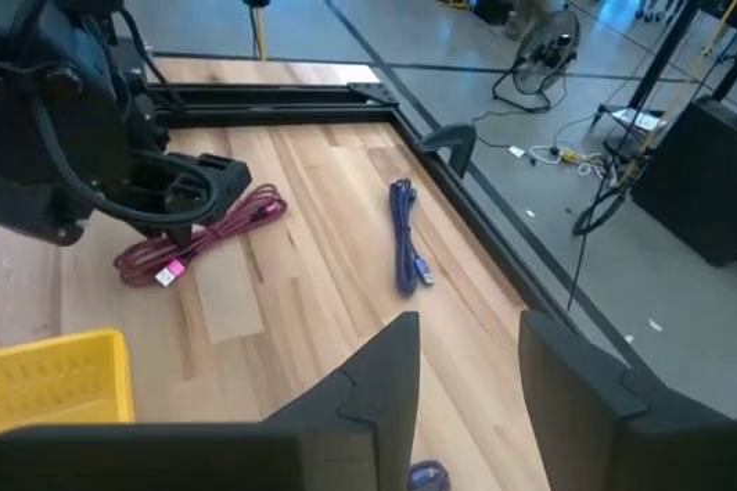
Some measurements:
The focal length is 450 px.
The end effector reaches the yellow basket at pixel (61, 376) with its fingertips after moving 0.228 m left, 0.104 m down and 0.123 m forward.
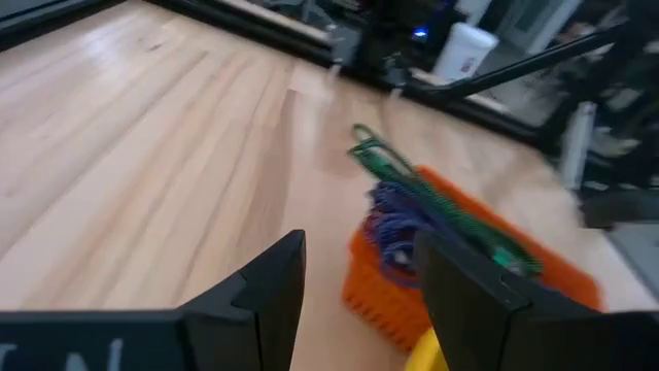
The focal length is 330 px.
The end effector reaches the orange slotted plastic bin at pixel (385, 302) with its fingertips after moving 0.024 m right, 0.085 m down and 0.078 m forward.
